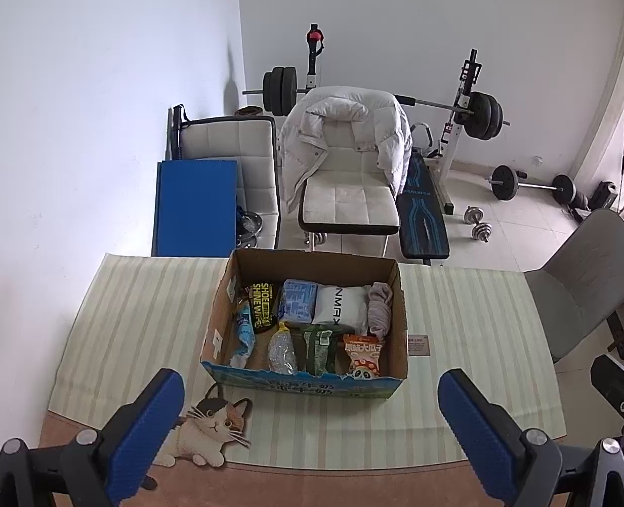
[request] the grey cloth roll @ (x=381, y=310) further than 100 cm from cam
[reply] no
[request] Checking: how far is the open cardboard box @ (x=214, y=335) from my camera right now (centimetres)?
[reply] about 51.7 cm
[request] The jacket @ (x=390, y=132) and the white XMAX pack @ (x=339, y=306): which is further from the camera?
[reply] the jacket
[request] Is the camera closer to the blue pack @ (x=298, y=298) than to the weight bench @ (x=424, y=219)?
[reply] yes
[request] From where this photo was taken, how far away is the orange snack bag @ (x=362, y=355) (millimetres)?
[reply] about 538 mm
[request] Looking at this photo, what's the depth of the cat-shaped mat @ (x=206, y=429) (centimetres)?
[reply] about 47.1 cm
